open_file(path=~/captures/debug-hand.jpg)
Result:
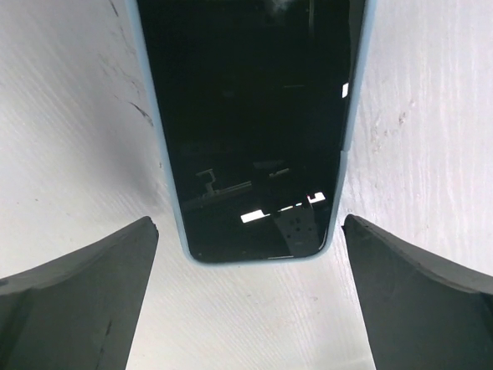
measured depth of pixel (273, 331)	24 cm
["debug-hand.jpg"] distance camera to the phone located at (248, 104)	12 cm
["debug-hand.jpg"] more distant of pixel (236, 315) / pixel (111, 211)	pixel (236, 315)
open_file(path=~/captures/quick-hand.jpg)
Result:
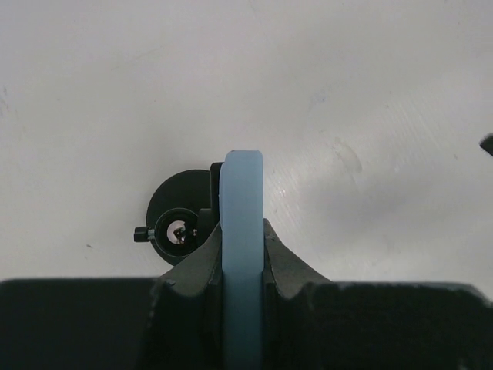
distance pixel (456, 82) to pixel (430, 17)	8 cm
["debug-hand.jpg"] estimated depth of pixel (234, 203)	15 cm
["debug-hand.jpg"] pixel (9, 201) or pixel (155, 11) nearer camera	pixel (155, 11)
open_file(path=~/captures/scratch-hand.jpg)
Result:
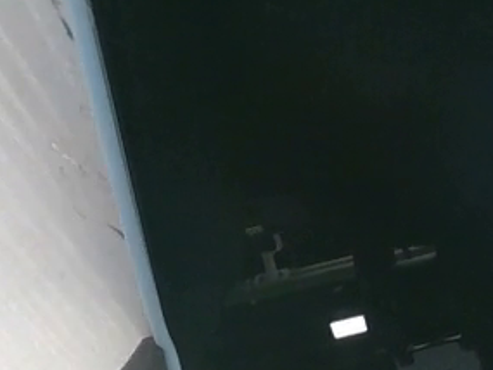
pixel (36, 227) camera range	14 cm
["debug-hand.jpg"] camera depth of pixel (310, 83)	12 cm
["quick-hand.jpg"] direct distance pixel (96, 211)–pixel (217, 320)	31 cm
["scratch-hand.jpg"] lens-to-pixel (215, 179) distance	11 cm
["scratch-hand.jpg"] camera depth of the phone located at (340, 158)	11 cm
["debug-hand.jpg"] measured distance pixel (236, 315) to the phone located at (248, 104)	16 cm
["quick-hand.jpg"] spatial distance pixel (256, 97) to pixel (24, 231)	30 cm
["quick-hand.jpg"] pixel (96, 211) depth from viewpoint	34 cm
